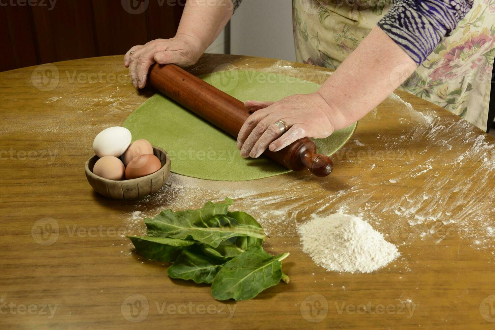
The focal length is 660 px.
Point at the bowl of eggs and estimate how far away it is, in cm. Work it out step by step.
Pixel: (125, 166)
Edges: (90, 158), (168, 175)
Size in pixels = √((168 − 90)² + (175 − 158)²) = 80 px
True size ≈ 12.8 cm
Distance from the camera = focal length × true size / size in pixels = 660 × 12.8 / 80 = 105.6 cm
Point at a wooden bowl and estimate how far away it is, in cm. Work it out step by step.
Pixel: (129, 185)
Edges: (91, 185), (169, 174)
Size in pixels = √((169 − 91)² + (185 − 174)²) = 79 px
True size ≈ 12.4 cm
Distance from the camera = focal length × true size / size in pixels = 660 × 12.4 / 79 = 103.6 cm
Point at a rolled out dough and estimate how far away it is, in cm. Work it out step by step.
Pixel: (210, 139)
Edges: (133, 138), (354, 124)
Size in pixels = √((354 − 133)² + (138 − 124)²) = 221 px
True size ≈ 44.4 cm
Distance from the camera = focal length × true size / size in pixels = 660 × 44.4 / 221 = 132.6 cm
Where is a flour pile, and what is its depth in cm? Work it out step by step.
Pixel: (345, 244)
Edges: (298, 230), (397, 256)
Size in pixels = √((397 − 298)² + (256 − 230)²) = 102 px
True size ≈ 14.7 cm
Distance from the camera = focal length × true size / size in pixels = 660 × 14.7 / 102 = 95.1 cm
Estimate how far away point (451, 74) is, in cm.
145.4
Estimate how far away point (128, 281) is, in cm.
90.2
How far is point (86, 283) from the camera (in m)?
0.90
